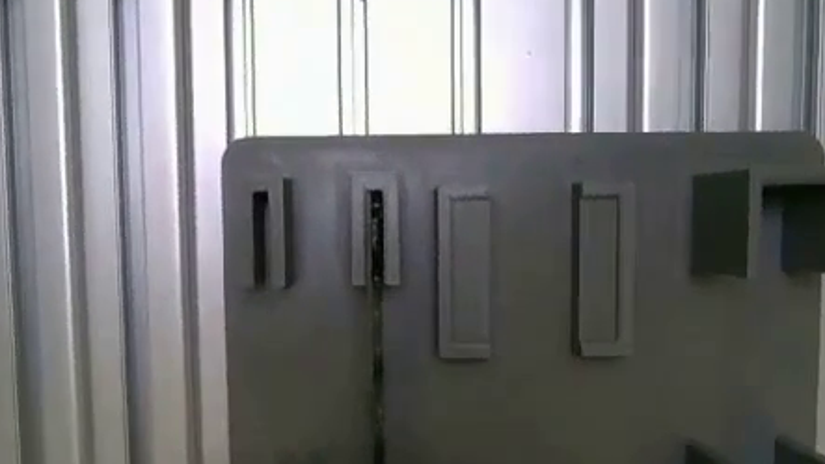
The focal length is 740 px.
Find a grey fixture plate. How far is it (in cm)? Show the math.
Location: (563, 351)
Edges: (228, 359), (816, 359)
Apparent size = 816 - 228 = 588 px
Actual size ~ 20.7 cm
Distance from the camera = focal length * actual size / apparent size = 740 * 20.7 / 588 = 26.1 cm
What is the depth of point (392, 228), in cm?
22.8
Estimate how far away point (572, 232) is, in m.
0.25
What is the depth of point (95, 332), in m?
0.26
